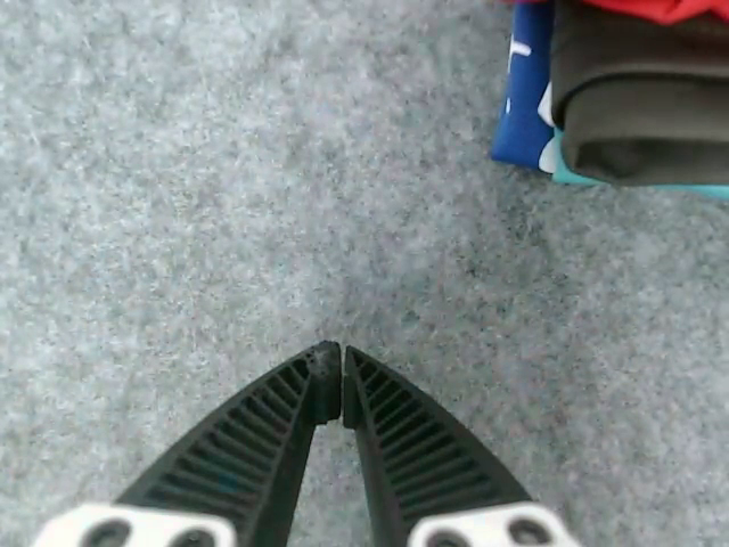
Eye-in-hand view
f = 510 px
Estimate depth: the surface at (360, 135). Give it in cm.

14.3 centimeters

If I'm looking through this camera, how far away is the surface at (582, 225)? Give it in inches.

5.5 inches

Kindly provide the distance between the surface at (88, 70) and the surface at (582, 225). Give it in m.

0.145 meters

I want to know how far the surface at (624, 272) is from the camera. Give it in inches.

5.4 inches

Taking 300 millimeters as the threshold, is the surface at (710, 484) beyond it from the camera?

no

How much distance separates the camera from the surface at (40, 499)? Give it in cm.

13.6 centimeters

